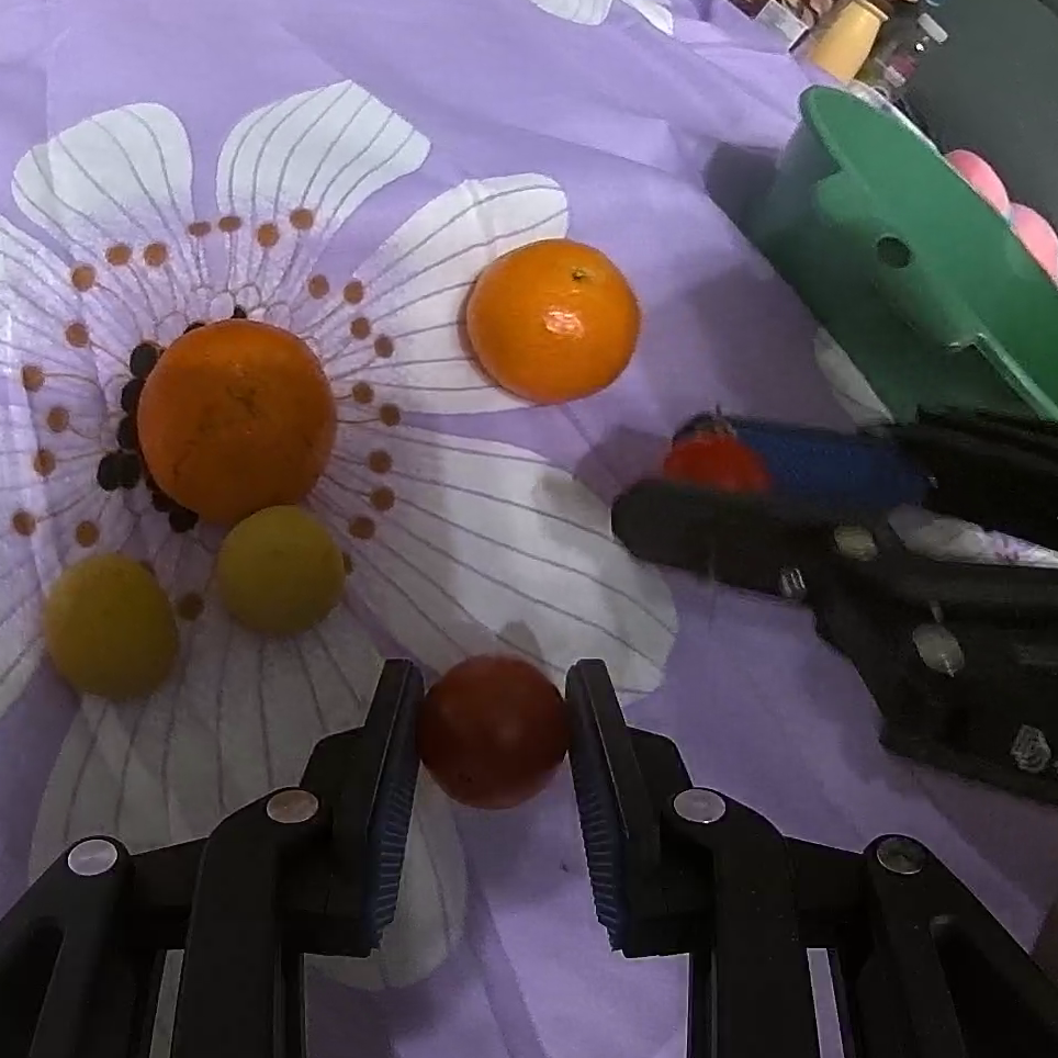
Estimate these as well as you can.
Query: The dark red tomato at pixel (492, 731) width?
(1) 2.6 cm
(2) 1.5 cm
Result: 1
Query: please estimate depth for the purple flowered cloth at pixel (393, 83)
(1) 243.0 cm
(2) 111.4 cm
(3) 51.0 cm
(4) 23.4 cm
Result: 4
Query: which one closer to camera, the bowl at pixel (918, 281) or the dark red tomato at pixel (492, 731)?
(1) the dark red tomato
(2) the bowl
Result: 1
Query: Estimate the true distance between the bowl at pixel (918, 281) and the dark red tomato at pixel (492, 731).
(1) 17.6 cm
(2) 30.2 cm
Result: 1
